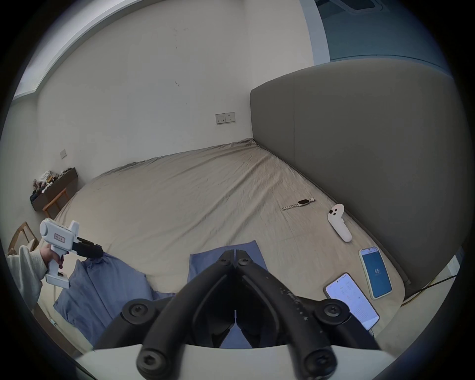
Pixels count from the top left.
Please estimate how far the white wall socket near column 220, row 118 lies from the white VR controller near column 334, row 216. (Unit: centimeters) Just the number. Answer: 119.3
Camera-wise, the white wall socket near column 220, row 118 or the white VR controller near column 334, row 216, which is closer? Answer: white VR controller
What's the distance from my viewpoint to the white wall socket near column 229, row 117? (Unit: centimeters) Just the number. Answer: 119.0
